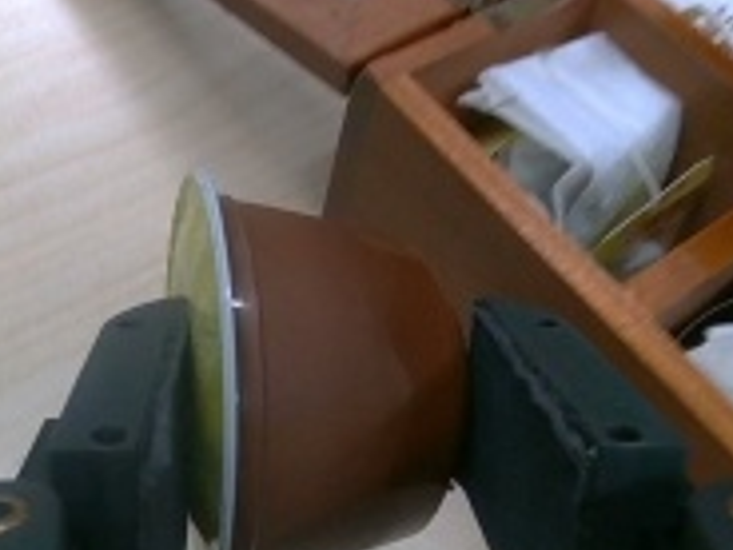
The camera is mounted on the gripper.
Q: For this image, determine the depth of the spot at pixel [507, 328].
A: About 96 millimeters.
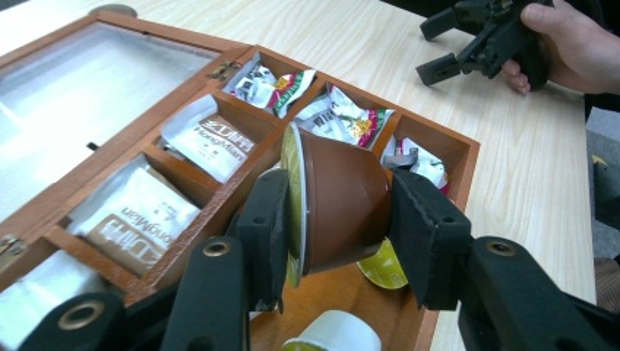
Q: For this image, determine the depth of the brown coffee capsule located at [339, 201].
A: About 90 millimeters.
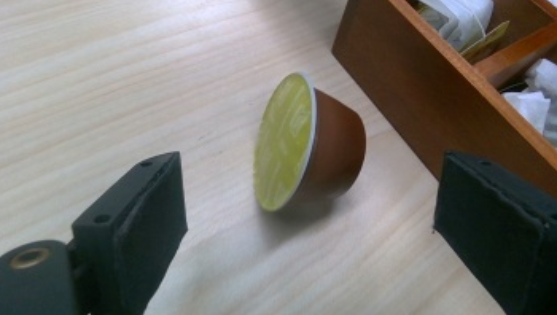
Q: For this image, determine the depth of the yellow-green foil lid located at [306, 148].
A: About 111 millimeters.
